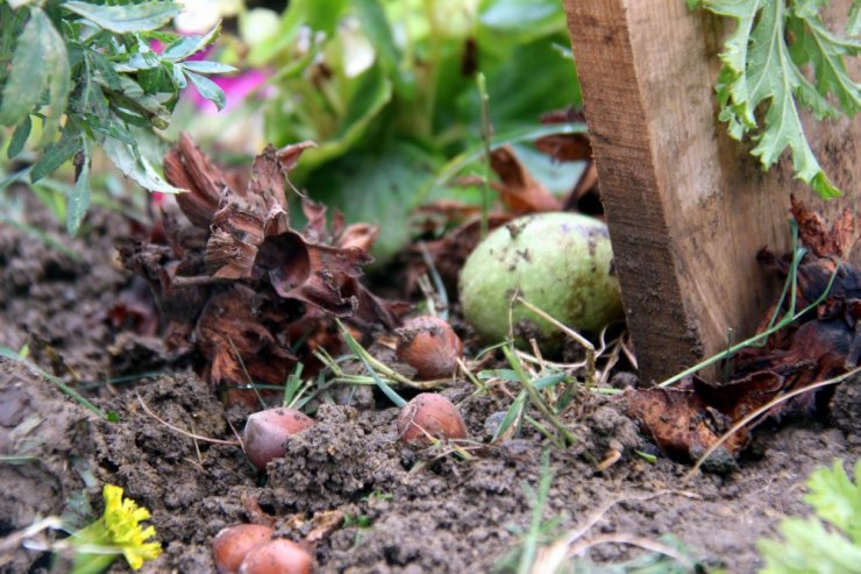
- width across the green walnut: 0.043 m
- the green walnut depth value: 0.438 m
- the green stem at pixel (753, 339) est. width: 0.002 m
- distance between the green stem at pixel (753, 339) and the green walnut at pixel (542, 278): 0.073 m
